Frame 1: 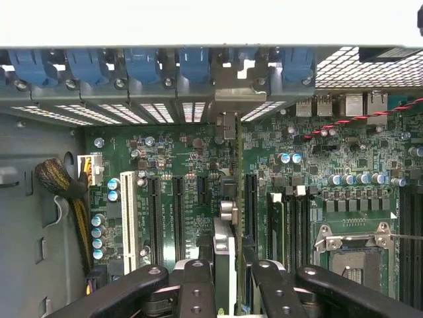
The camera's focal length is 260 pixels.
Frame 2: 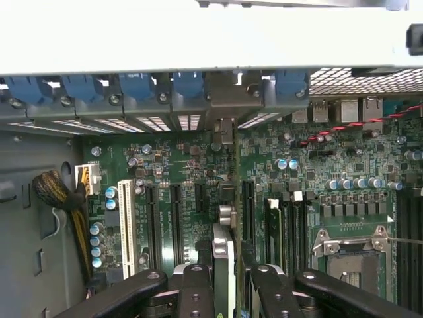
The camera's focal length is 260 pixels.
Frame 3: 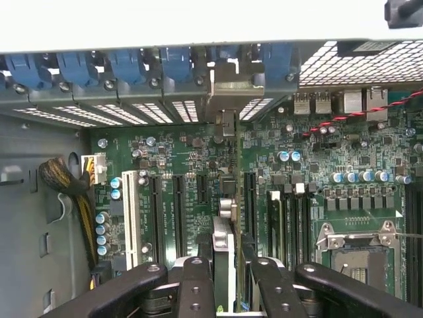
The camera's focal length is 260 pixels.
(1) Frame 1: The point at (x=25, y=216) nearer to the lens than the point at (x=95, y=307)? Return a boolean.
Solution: False
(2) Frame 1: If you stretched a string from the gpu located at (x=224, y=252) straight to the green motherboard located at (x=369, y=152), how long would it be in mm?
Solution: Estimated: 180 millimeters.
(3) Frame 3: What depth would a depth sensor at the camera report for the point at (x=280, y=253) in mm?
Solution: Its depth is about 223 millimeters.
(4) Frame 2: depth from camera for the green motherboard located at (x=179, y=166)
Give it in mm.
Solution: Its depth is about 222 millimeters.
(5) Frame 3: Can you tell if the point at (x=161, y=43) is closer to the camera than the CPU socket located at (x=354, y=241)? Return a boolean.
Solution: True
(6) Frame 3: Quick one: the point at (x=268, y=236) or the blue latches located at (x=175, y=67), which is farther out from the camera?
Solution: I'd go with the point at (x=268, y=236).
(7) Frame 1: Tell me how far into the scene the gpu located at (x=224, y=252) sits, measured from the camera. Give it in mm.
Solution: 127 millimeters from the camera.
